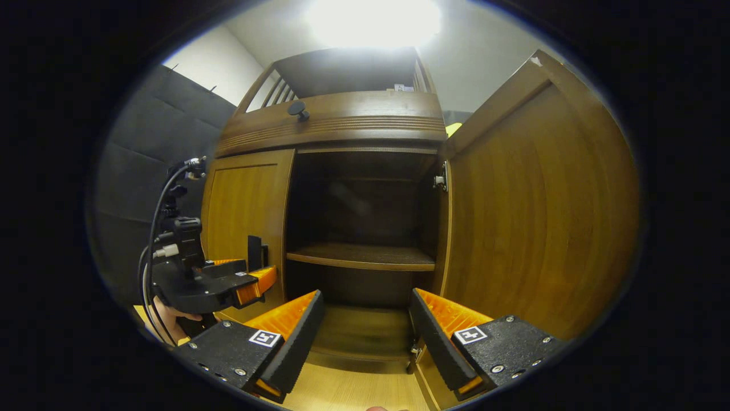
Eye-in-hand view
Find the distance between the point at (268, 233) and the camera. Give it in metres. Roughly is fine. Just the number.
0.31

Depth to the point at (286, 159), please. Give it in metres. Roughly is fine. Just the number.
0.33

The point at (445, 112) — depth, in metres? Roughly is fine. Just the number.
1.05

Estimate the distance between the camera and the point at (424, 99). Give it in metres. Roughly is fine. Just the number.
0.29

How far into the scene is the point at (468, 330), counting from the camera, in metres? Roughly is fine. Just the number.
0.06

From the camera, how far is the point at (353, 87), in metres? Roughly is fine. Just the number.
0.66

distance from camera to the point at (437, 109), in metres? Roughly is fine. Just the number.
0.28

